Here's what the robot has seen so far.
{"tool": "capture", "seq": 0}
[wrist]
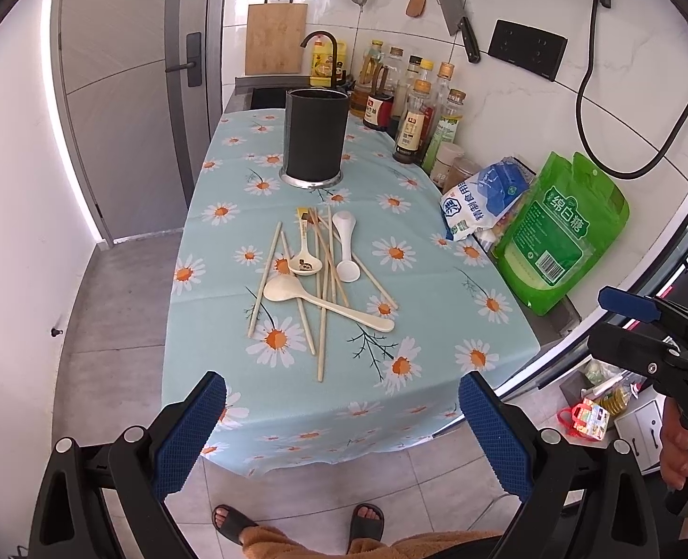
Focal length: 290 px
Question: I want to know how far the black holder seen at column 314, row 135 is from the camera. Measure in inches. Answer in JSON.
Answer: {"result_in": 16.9}

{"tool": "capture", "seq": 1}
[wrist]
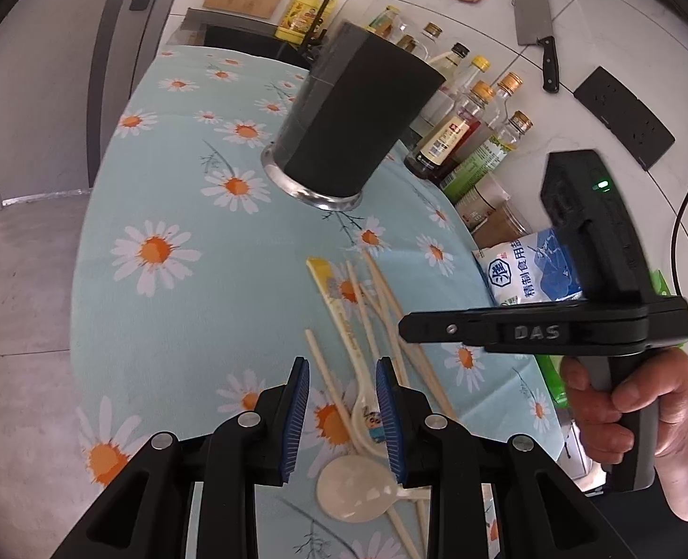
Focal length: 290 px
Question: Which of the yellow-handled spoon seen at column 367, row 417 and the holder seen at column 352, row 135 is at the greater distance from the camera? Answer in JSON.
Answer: {"result": "holder"}

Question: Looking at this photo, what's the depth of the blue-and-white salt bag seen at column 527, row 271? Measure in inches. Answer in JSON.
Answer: {"result_in": 13.6}

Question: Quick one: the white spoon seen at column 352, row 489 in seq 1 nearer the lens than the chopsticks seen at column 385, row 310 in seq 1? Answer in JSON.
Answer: {"result": true}

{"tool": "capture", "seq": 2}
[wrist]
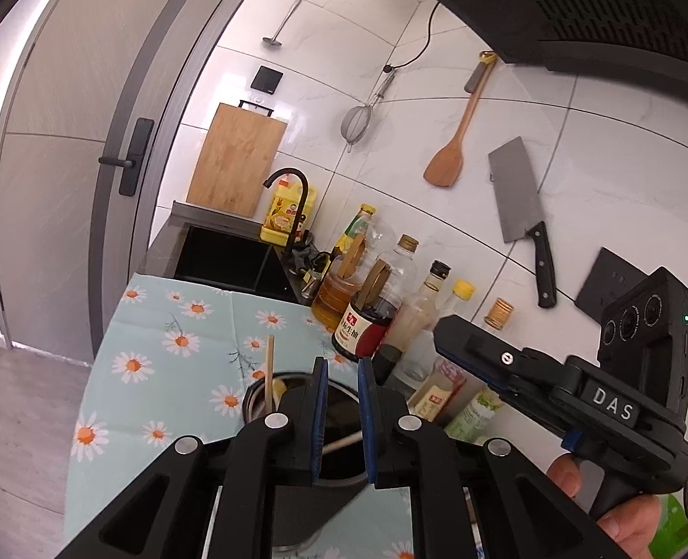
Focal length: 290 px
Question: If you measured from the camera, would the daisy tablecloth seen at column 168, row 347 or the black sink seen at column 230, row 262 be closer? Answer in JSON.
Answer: {"result": "daisy tablecloth"}

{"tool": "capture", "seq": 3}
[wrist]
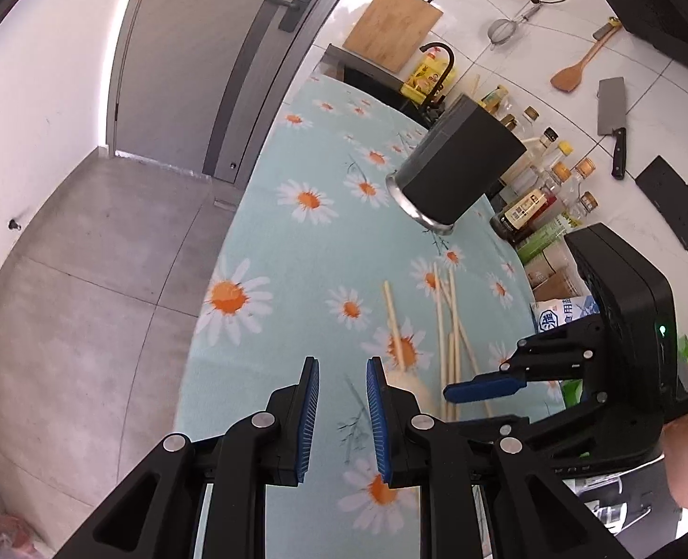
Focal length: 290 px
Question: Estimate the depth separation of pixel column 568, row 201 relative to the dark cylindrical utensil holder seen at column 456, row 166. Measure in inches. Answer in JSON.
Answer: {"result_in": 4.5}

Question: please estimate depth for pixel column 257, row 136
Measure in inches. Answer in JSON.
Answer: {"result_in": 48.8}

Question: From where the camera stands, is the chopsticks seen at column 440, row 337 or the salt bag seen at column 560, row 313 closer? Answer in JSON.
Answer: {"result": "chopsticks"}

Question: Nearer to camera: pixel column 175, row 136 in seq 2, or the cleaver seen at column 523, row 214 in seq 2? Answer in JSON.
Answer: {"result": "cleaver seen at column 523, row 214 in seq 2"}

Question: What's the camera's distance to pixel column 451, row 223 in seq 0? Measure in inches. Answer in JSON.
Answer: {"result_in": 18.3}

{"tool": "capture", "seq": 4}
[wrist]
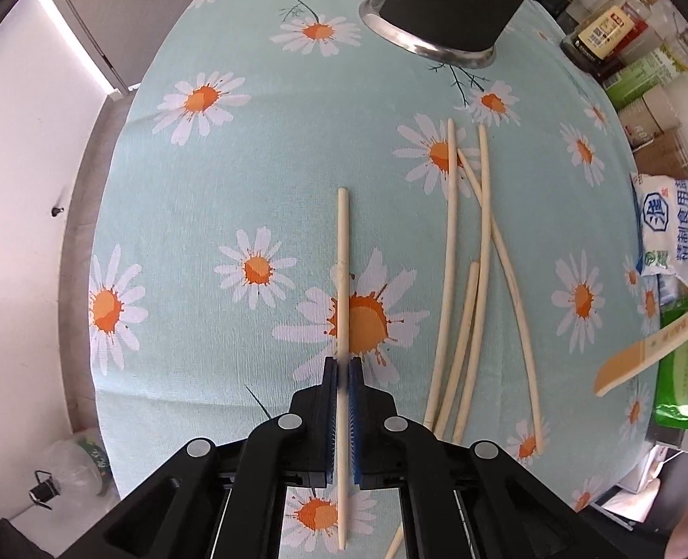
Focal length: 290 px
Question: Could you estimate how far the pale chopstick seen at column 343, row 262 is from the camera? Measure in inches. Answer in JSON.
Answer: {"result_in": 5.3}

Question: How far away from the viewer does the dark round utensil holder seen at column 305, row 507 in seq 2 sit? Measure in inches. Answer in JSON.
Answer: {"result_in": 5.6}

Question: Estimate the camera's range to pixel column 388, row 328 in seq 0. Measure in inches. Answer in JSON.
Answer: {"result_in": 12.4}

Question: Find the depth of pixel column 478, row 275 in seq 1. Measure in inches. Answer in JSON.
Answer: {"result_in": 14.4}

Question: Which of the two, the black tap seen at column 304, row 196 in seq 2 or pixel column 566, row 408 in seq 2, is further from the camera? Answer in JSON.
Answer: {"result": "black tap seen at column 304, row 196 in seq 2"}

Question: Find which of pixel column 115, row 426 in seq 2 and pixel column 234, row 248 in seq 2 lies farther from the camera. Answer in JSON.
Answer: {"result": "pixel column 234, row 248 in seq 2"}

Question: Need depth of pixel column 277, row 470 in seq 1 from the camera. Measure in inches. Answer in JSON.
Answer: {"result_in": 2.5}

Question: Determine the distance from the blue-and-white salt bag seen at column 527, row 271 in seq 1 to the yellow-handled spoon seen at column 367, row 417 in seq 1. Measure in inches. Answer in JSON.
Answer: {"result_in": 12.2}

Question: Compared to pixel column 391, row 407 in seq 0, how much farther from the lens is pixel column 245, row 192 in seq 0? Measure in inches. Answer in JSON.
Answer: {"result_in": 6.7}

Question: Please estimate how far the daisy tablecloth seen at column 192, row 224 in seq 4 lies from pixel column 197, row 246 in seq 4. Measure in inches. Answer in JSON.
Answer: {"result_in": 0.5}

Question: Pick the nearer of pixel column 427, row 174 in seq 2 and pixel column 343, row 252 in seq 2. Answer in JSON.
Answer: {"result": "pixel column 427, row 174 in seq 2"}

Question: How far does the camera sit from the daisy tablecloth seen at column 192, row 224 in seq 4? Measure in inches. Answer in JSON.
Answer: {"result_in": 5.1}

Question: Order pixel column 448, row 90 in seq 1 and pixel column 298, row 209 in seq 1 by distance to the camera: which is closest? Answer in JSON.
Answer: {"result": "pixel column 298, row 209 in seq 1"}

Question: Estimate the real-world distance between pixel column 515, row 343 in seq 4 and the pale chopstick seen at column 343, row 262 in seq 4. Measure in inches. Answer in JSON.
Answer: {"result_in": 4.1}

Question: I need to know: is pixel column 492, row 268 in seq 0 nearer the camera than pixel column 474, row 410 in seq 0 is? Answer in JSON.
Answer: {"result": false}

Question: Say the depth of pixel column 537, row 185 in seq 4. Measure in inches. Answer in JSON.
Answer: {"result_in": 6.1}

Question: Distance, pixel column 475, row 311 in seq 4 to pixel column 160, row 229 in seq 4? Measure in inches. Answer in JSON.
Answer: {"result_in": 6.5}

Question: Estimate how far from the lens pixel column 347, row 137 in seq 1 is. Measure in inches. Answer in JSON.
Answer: {"result_in": 8.8}

